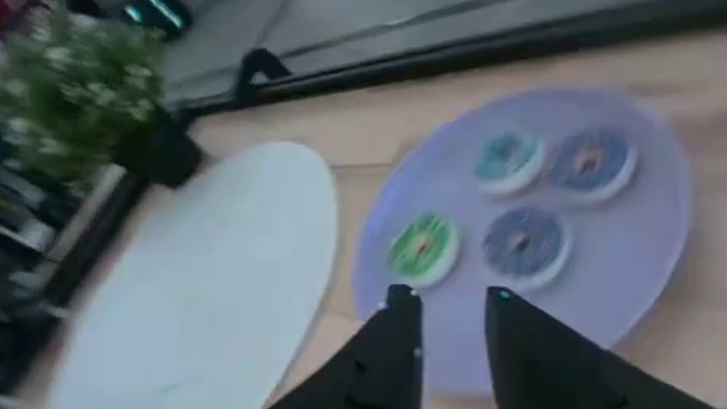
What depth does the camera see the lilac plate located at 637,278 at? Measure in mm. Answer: 222 millimeters
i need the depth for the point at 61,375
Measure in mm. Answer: 553 millimeters
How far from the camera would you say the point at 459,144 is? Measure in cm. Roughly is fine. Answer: 35 centimeters
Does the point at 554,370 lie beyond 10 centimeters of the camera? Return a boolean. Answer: false
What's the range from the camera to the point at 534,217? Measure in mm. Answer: 274 millimeters
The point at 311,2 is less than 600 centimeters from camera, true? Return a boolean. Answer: true
